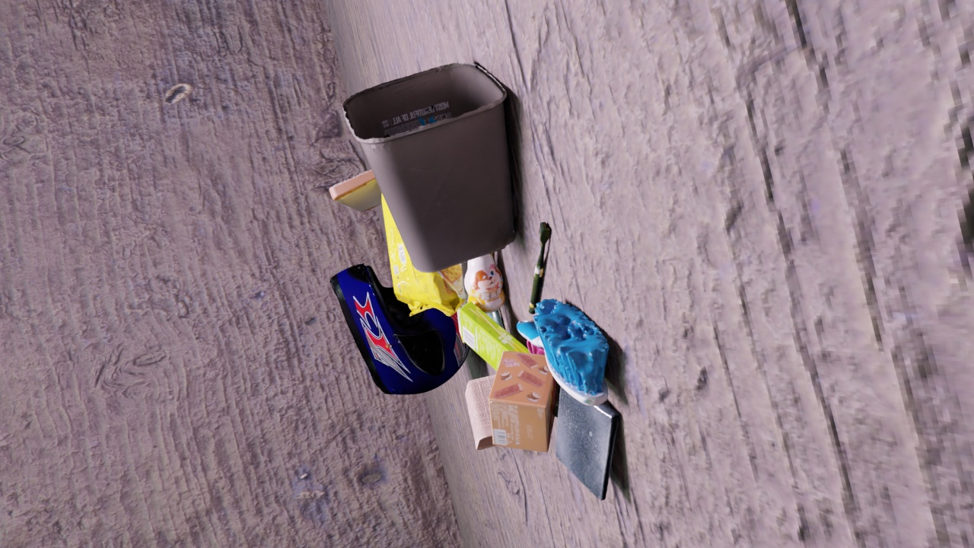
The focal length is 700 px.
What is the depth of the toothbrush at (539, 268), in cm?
91.6
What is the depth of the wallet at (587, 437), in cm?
82.7
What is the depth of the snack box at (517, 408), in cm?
94.8
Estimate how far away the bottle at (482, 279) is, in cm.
112.5
